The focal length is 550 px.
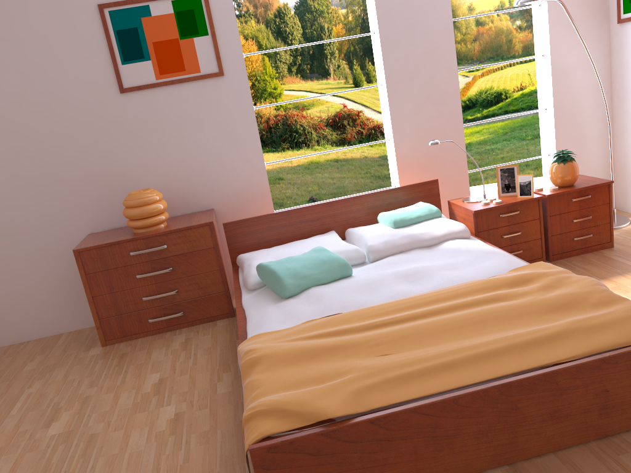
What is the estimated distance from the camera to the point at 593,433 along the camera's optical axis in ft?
5.87

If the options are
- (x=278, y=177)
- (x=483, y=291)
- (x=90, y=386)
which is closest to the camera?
(x=483, y=291)

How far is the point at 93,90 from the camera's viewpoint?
334 centimetres

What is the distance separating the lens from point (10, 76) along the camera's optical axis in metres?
3.24

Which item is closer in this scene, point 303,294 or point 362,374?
point 362,374

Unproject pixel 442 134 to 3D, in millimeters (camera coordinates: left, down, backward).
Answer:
(-881, -706, -3782)

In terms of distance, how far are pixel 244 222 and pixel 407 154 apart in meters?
1.23

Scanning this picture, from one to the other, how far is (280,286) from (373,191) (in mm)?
1459

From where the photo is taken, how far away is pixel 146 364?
2.95m

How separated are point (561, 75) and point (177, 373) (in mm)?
3217

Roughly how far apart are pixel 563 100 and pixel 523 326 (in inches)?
99.3

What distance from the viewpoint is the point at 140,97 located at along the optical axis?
339 centimetres

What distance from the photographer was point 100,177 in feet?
11.3

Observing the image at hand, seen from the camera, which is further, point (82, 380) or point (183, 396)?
point (82, 380)

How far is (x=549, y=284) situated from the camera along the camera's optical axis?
2.21 meters

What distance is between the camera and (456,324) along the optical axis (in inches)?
80.1

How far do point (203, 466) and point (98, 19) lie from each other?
8.60 feet

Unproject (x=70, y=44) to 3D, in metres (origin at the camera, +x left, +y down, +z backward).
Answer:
(1.46, -1.14, -3.26)

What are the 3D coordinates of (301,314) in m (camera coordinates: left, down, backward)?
(0.06, 0.35, -2.44)

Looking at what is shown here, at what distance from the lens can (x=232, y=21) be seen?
11.1 feet

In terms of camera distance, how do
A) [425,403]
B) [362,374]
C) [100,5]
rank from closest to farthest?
[425,403]
[362,374]
[100,5]

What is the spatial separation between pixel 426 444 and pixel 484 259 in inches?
50.1

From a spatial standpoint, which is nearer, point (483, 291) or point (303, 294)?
point (483, 291)
